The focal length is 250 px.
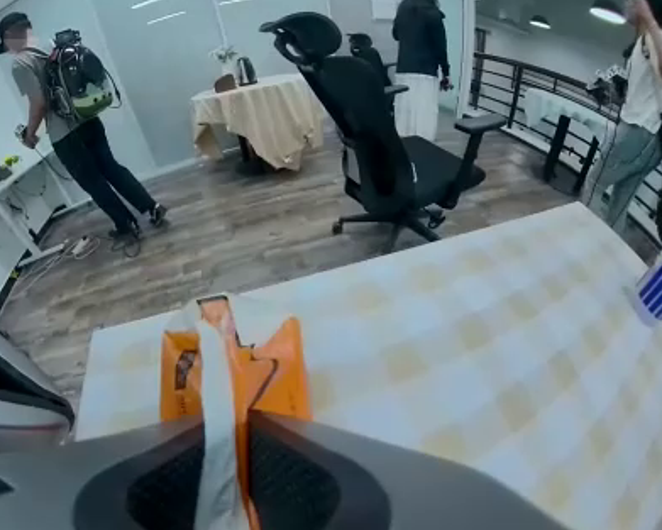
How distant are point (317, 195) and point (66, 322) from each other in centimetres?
184.4

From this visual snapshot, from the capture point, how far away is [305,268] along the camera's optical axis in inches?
51.46

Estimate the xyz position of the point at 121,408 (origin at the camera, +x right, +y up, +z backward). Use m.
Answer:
(-0.157, -0.114, -0.135)

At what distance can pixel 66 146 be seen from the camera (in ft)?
3.131

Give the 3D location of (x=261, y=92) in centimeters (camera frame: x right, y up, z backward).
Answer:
(-39.9, 119.9, -157.1)

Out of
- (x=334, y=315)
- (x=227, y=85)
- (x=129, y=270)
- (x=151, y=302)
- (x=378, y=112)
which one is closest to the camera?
(x=334, y=315)

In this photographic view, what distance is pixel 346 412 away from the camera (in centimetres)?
16.3

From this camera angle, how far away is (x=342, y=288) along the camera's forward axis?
0.243 m

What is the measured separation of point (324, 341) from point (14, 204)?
301.9 cm

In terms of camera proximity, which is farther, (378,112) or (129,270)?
(129,270)

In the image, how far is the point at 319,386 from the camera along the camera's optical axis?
0.575 ft

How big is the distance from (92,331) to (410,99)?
3215mm

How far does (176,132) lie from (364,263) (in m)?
2.838

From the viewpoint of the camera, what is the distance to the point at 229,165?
2.290 meters

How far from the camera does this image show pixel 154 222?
159.3 centimetres

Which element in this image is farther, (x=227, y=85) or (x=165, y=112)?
(x=165, y=112)

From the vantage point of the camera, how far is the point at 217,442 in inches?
2.97

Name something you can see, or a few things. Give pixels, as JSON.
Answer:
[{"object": "packet", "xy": [275, 369]}]
